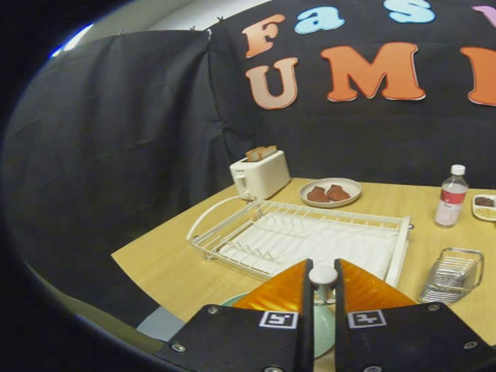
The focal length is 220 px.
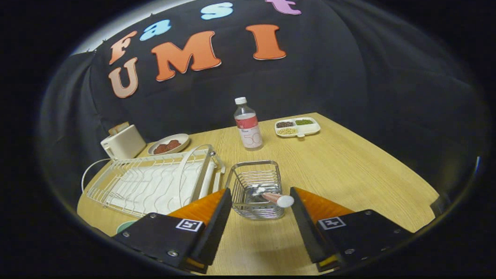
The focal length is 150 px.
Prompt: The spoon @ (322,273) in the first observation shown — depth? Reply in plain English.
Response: It's about 4.5 inches away.

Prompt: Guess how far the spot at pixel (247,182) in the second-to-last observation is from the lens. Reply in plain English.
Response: Approximately 29.2 inches.

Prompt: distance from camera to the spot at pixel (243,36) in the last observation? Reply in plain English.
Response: 22.5 inches or so.

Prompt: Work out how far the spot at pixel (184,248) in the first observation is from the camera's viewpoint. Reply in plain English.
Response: About 22.8 inches from the camera.

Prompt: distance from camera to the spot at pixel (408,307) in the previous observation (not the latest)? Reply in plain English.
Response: Somewhere near 2.4 inches.

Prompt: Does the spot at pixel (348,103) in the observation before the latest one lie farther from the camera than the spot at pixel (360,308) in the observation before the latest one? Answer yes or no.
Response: yes

